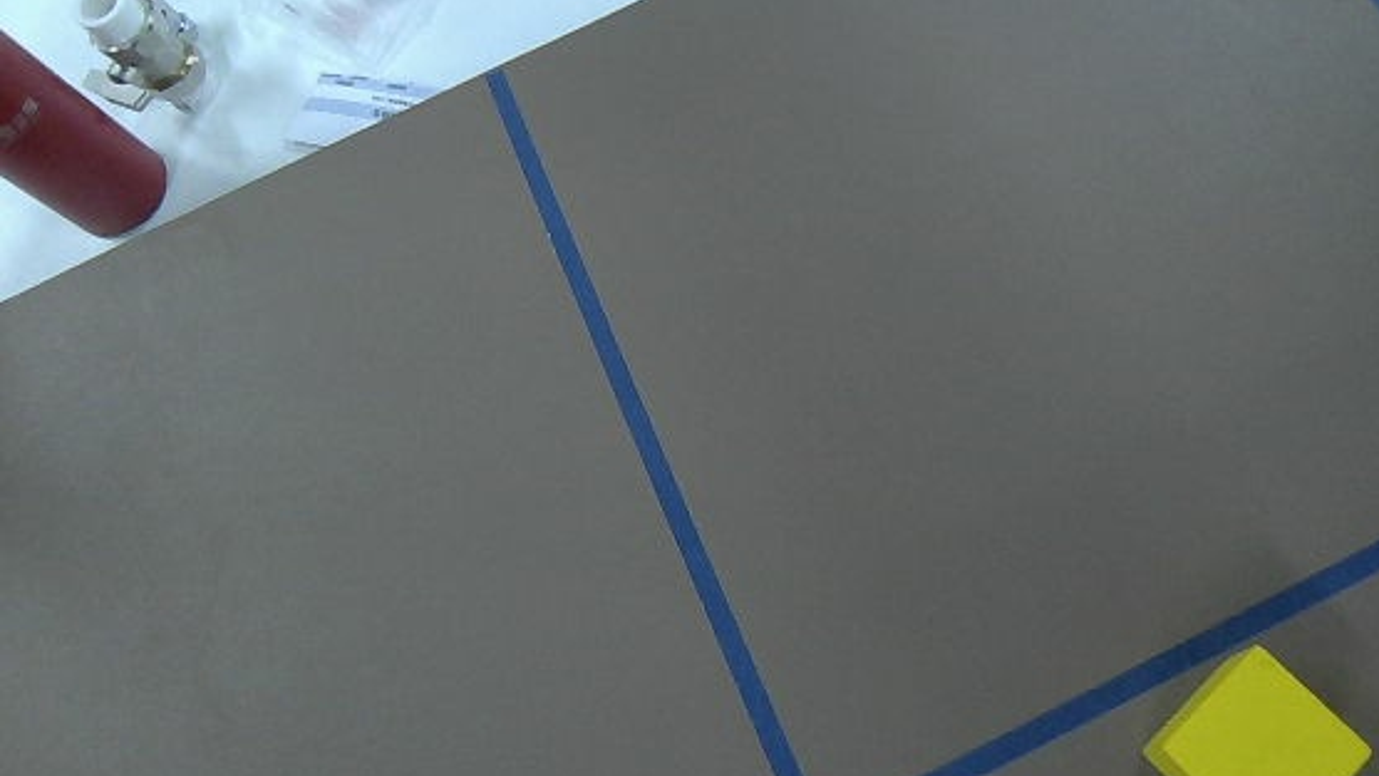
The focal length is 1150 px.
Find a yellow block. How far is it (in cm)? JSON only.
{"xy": [1253, 747], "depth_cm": 39.3}
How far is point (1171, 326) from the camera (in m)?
0.501
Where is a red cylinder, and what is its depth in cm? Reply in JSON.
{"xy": [68, 152], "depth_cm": 64.5}
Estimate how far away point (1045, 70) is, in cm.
55.5
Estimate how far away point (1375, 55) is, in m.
0.535
